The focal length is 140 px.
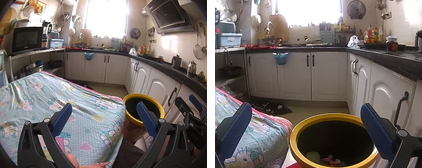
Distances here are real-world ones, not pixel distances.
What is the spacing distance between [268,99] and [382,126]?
1.807m

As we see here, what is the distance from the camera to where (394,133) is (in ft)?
0.238

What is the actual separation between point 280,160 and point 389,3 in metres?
1.811

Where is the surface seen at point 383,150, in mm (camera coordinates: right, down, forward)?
(43, 45, 74)

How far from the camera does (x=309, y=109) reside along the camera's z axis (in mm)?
1621

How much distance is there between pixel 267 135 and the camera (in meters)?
0.294

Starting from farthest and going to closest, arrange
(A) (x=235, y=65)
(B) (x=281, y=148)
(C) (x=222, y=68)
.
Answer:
(A) (x=235, y=65)
(C) (x=222, y=68)
(B) (x=281, y=148)

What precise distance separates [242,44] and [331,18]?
141.0 centimetres

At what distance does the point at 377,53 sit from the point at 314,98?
124.4 centimetres

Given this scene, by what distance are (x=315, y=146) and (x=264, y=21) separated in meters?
2.108

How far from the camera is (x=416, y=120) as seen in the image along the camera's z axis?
0.262 metres

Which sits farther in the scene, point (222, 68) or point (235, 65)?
point (235, 65)

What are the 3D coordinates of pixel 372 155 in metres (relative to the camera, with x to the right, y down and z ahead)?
(0.136, 0.182, 0.284)

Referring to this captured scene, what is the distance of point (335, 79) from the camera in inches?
61.00

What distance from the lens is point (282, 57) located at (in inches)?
55.95

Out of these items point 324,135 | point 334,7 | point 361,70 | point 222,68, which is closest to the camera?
point 324,135

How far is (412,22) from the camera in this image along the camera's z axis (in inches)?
35.62

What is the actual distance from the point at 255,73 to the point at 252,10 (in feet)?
3.347

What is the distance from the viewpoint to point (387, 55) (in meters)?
0.377

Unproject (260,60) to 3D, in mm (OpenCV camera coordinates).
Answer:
(-719, -280, 1552)

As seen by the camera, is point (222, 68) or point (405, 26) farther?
point (222, 68)

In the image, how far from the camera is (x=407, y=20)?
38.79 inches

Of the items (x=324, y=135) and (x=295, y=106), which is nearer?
(x=324, y=135)
